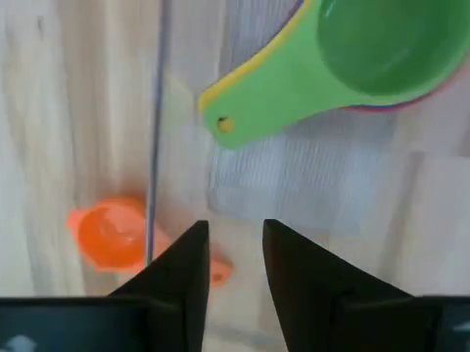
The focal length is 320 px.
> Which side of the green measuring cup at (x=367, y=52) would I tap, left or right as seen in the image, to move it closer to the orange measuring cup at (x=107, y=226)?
Right
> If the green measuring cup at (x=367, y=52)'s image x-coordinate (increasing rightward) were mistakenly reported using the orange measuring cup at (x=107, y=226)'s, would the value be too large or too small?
Too small
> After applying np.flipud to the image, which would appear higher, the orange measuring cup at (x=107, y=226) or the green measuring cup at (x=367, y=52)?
The orange measuring cup
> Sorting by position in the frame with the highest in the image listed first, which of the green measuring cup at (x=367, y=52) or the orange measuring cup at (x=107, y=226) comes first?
The green measuring cup
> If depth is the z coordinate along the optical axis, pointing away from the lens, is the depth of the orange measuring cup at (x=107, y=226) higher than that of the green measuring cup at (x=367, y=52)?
Yes
